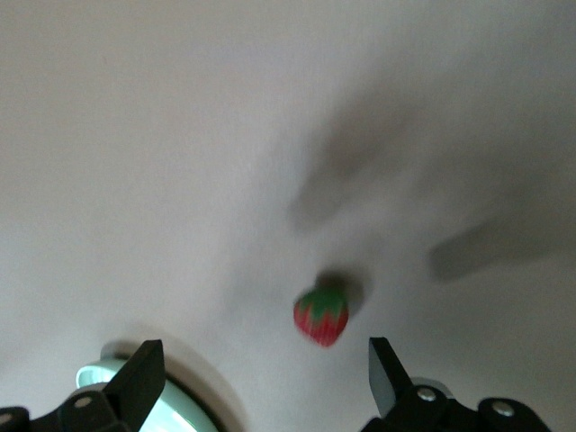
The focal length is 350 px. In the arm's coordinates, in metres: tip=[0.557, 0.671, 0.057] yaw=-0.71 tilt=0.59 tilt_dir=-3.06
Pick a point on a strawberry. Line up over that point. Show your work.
Strawberry: pixel (320, 310)
Going straight down, the gripper lands at: (295, 298)
Error right in the image ≈ 0.017 m
Error up in the image ≈ 0.002 m
Image right, in the arm's axes = (cos(yaw), sin(yaw)) = (cos(-0.71), sin(-0.71)) = (0.758, -0.652)
Image up, in the arm's axes = (-sin(yaw), cos(yaw)) = (0.652, 0.758)
Move = error right × image right + error up × image up = 0.017 × (0.758, -0.652) + 0.002 × (0.652, 0.758) = (0.014, -0.010) m
Target = tip + move = (0.557, 0.671) + (0.014, -0.010) = (0.571, 0.661) m
Length of the move = √(0.014² + (-0.010)²) = 0.017 m
Already lined up (within 0.02 m)? 0.017 < 0.02, so yes
